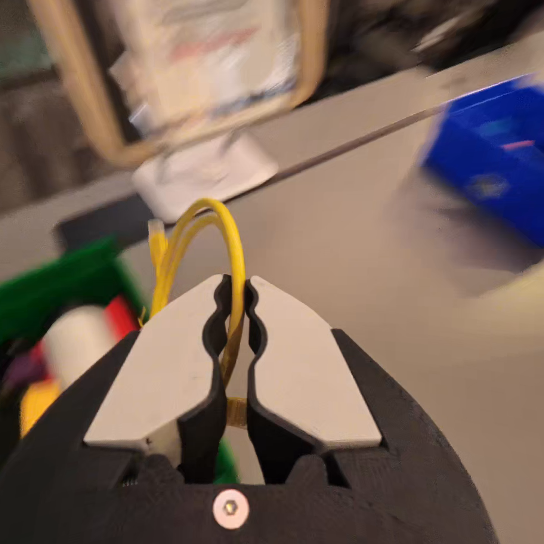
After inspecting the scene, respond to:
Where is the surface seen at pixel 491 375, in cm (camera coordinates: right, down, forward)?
(27.1, 13.4, 39.9)

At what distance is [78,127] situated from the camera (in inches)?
74.77

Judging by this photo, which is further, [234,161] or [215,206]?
[234,161]

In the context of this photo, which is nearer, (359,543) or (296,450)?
(359,543)

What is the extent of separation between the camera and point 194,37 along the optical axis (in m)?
0.379

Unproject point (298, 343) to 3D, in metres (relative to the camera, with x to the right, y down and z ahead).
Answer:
(0.007, 0.022, 0.089)

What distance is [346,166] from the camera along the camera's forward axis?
0.630 m

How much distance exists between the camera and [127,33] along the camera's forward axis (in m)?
0.338

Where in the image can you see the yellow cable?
(232, 236)

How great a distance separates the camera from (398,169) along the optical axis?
637 mm

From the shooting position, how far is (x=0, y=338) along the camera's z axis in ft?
1.049

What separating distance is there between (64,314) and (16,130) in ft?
7.496

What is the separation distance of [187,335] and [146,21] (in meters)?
0.404

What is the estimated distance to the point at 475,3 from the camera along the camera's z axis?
11.600ft

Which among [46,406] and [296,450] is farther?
[46,406]

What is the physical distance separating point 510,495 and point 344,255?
0.339 m

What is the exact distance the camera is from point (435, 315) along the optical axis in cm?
44.5

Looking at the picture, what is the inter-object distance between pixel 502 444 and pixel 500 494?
2.09 inches
